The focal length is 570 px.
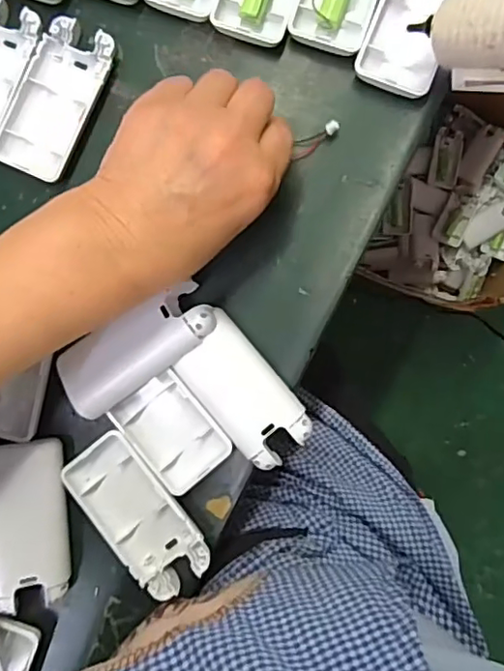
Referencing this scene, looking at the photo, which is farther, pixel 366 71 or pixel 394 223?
pixel 394 223

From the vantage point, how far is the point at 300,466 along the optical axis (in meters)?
0.453

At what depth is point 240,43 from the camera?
1.087ft

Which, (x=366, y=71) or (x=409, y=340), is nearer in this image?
(x=366, y=71)

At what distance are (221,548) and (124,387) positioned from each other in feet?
0.461

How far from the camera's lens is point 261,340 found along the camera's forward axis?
345 millimetres

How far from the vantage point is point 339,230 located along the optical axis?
0.339 metres

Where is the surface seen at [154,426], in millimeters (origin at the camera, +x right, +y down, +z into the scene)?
(-58, 53, 351)

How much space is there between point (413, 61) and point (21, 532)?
0.355 meters

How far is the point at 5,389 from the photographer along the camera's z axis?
13.09 inches

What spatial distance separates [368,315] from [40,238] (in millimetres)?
845

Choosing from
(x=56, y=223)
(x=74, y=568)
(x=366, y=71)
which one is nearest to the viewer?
(x=56, y=223)

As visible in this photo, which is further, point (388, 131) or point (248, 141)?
point (388, 131)

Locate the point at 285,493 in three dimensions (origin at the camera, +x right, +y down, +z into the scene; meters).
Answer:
(0.026, 0.116, 0.441)

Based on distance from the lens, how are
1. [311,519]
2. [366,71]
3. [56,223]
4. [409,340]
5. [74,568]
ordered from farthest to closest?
[409,340], [311,519], [74,568], [366,71], [56,223]

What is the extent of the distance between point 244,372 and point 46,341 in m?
0.123

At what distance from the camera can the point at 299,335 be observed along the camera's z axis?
1.131 feet

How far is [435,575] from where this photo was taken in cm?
40.3

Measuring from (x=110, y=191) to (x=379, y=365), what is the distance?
0.846 metres

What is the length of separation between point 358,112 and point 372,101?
0.011m

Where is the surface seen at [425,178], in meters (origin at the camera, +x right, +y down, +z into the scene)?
(0.270, -0.245, 0.862)

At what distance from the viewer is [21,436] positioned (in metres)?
0.350

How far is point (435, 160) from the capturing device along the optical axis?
0.858 metres
